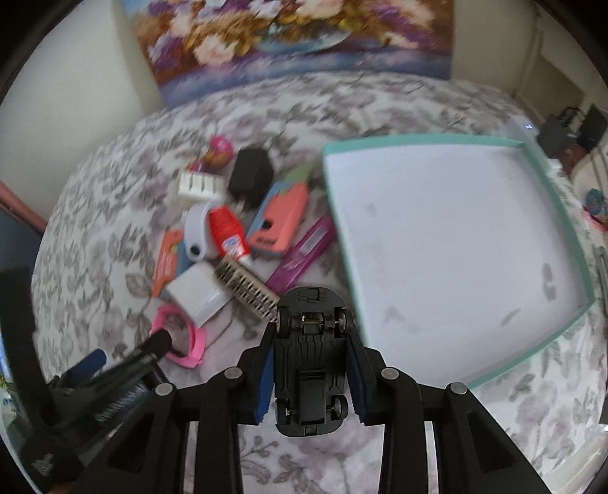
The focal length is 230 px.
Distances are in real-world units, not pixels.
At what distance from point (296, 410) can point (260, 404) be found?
3.6 centimetres

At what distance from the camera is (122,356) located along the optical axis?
0.629 feet

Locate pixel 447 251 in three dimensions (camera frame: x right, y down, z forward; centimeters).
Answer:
(12.4, -1.5, 18.2)

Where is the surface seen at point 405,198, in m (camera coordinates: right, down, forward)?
(0.094, -0.066, 0.204)

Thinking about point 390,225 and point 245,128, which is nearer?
point 390,225

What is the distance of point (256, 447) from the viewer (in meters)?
0.150

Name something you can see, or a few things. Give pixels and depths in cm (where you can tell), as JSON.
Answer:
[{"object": "teal-rimmed tray", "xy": [570, 243]}, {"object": "black toy car", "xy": [310, 365], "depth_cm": 10.0}, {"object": "teal-rimmed box", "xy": [547, 197]}, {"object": "floral bed", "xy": [342, 102], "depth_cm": 27.2}]

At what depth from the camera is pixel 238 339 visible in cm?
18.5

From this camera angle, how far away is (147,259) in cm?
22.9

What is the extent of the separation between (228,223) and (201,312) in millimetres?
80

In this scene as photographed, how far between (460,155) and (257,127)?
0.871ft

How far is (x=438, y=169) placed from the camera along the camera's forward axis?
0.210 meters

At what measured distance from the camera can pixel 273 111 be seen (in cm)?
28.5

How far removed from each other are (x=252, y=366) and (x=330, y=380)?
3.8 cm

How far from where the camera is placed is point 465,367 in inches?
5.82

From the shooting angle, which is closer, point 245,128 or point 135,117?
point 245,128

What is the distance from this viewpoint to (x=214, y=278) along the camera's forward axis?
0.591 ft

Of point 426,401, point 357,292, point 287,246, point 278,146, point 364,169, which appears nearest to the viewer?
point 426,401
